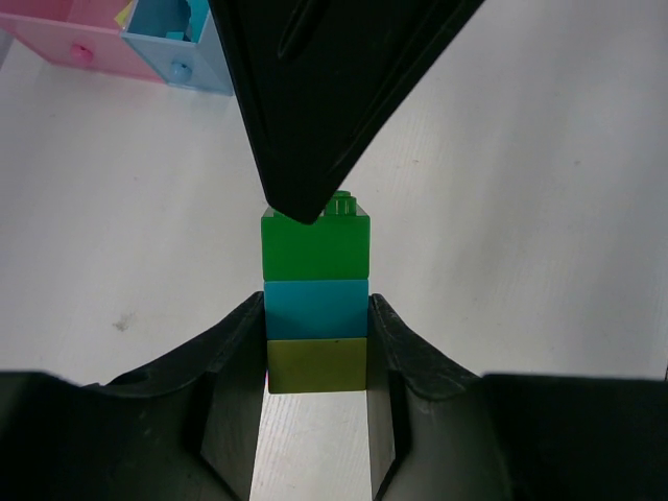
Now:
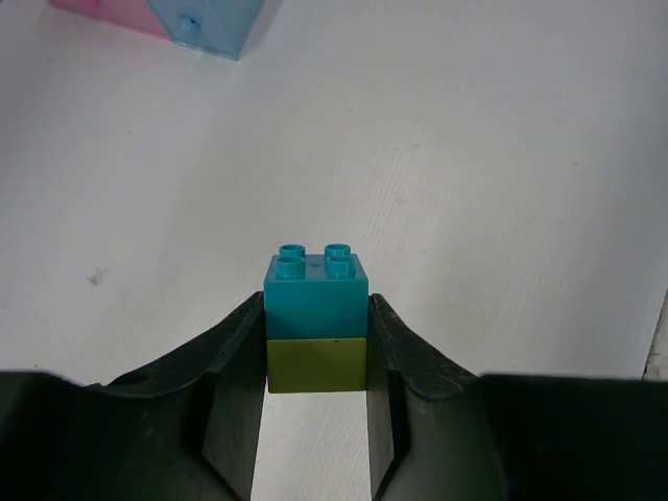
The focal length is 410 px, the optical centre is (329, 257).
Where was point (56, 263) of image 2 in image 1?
[82, 313]
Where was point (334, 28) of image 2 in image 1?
hidden
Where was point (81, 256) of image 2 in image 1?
[104, 304]
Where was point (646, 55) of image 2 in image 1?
[642, 45]
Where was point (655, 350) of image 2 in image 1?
out of view
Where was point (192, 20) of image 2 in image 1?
[183, 65]
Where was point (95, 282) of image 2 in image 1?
[122, 328]
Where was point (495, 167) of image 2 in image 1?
[496, 177]
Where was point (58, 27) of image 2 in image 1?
[58, 82]
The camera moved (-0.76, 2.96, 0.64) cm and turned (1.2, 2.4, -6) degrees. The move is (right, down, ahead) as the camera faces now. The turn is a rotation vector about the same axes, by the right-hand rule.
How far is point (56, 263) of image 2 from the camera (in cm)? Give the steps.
Match in image 1: (82, 313)
Lens distortion: small
Corrected for the turn = (82, 313) rotated by (-1.2, -2.4, 6) degrees = (52, 296)
Disparity in y = 296 − 263 = 33 px
Pixels from centre = 296 − 257 = 39 px
Depth = (focal length × move down − pixels from centre × move ahead) / disparity = (410 × 2.96 − 39 × 0.64) / 33 = (1213.6 − 24.96) / 33 = 1188.64 / 33 = 36.0 cm
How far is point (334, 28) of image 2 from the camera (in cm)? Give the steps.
Match in image 1: hidden, so can't triangulate
Estimated depth ≈ 38.6 cm
